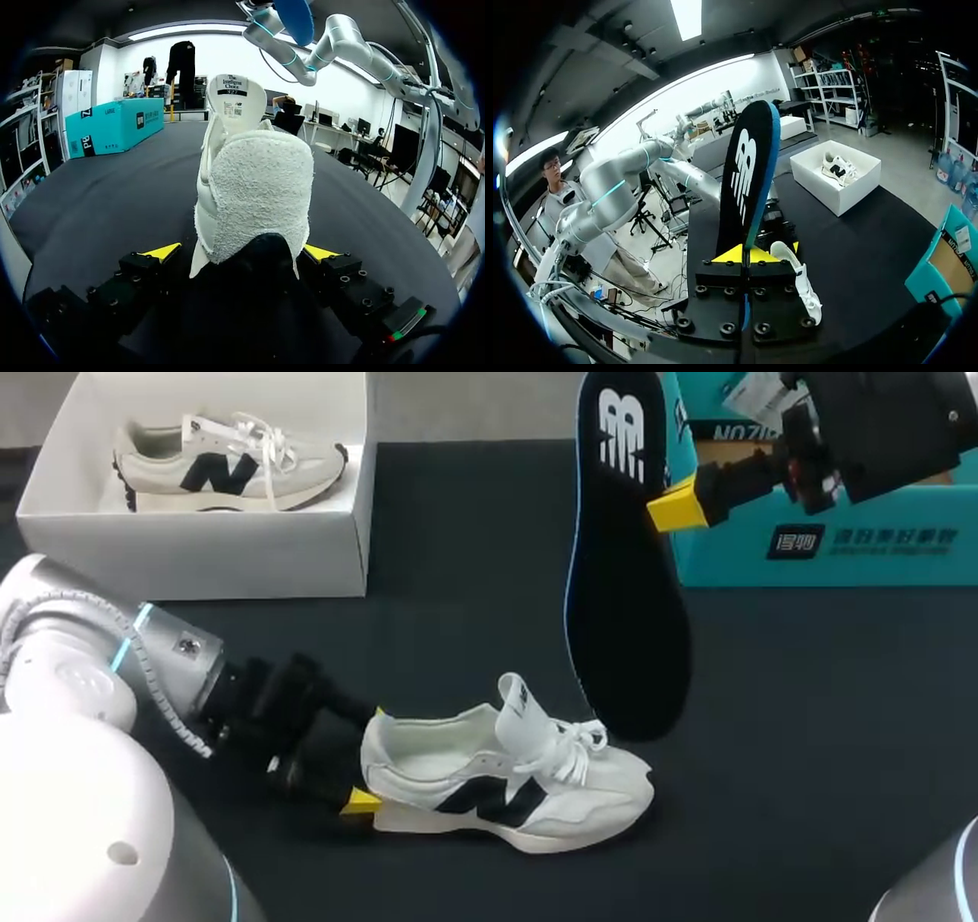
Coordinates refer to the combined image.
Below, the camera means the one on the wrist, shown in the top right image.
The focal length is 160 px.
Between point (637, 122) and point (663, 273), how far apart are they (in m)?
1.92

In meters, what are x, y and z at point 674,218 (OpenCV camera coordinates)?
(-0.940, 0.417, 1.883)

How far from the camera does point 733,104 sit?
147.5 cm

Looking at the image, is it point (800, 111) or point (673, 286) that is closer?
point (673, 286)

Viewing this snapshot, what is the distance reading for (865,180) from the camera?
51.6 centimetres

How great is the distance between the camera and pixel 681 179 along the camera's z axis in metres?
0.64

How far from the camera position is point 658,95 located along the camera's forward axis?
351.5cm

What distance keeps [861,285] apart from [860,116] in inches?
136.44

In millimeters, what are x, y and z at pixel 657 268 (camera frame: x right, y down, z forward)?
(-1160, 1059, 1635)

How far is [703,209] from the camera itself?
0.96 metres

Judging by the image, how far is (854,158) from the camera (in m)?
0.66

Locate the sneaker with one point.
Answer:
(800, 280)

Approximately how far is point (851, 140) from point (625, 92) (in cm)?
603.3

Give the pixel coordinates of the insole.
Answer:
(746, 175)

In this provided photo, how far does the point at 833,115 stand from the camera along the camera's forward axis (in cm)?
358.5

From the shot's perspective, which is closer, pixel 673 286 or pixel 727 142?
pixel 673 286

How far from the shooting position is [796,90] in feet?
12.30

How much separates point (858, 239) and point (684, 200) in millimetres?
1912
